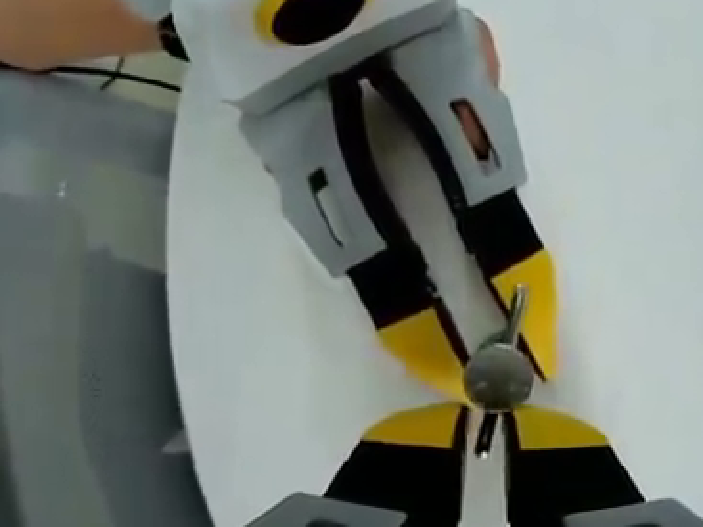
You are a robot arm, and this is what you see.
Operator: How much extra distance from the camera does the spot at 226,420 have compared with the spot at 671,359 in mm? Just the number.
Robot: 76
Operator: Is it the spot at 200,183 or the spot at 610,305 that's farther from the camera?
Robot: spot at 200,183
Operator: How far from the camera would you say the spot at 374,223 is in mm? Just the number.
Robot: 126
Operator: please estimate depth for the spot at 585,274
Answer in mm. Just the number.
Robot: 151
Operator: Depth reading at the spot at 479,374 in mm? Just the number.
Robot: 101
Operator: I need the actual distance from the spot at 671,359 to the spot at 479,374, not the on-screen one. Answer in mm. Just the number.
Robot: 103
